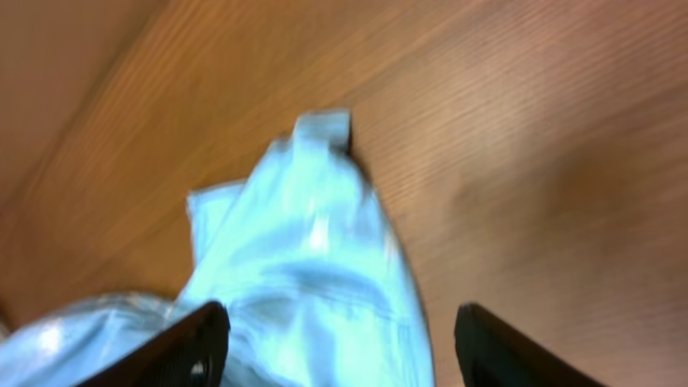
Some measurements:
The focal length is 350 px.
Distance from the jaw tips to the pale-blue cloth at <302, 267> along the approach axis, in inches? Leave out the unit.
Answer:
5.7
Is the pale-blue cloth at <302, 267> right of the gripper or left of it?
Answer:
left
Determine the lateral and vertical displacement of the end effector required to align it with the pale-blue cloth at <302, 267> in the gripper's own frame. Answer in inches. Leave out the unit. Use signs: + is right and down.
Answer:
(-1.2, 3.6)
